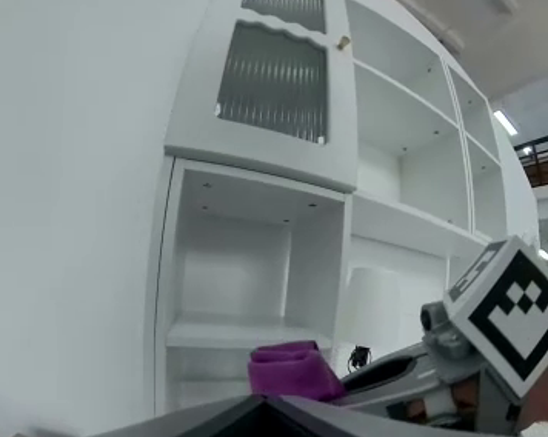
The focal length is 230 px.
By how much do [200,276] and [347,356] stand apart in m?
0.481

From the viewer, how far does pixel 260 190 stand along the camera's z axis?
1.231 ft

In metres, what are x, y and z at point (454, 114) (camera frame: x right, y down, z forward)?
(0.524, -0.335, 0.599)

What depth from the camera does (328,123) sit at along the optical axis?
39.0 centimetres

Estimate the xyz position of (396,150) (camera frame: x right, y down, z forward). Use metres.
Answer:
(0.404, -0.243, 0.753)

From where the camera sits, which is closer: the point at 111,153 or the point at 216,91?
the point at 216,91

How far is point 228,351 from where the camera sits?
48.9cm

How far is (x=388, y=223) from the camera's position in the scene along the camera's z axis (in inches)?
20.52

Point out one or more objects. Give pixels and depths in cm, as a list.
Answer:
- cloth (290, 368): 15.1 cm

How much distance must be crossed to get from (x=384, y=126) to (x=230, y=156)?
54.3 cm

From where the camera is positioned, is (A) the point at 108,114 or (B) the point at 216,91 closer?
(B) the point at 216,91

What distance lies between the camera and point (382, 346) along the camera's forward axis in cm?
41.0

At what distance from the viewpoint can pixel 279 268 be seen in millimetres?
575

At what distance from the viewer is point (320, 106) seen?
1.298 ft

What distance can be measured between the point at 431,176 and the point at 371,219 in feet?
1.081

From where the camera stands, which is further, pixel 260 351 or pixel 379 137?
pixel 379 137

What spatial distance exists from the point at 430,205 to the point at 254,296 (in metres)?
0.574

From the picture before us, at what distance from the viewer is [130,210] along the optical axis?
0.489 metres
